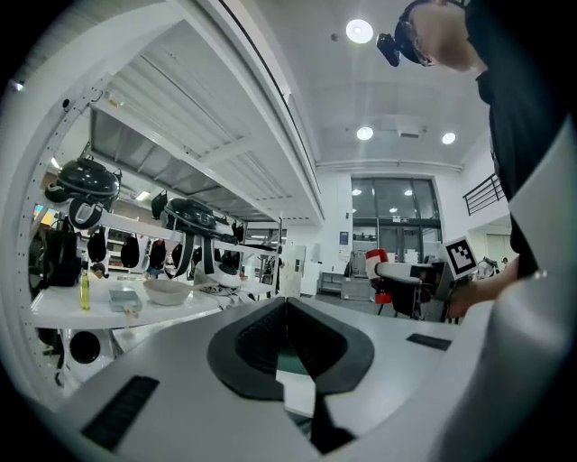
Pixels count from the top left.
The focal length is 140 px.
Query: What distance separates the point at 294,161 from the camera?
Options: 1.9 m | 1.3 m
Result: 1.9 m
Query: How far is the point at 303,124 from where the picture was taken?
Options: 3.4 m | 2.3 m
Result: 3.4 m
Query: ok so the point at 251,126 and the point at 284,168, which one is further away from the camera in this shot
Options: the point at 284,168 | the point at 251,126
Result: the point at 284,168
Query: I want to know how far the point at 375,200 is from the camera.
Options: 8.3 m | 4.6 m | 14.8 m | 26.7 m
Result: 4.6 m
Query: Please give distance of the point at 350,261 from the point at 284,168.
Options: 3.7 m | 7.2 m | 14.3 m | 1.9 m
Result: 3.7 m
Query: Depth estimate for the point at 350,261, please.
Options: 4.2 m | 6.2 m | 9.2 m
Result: 4.2 m
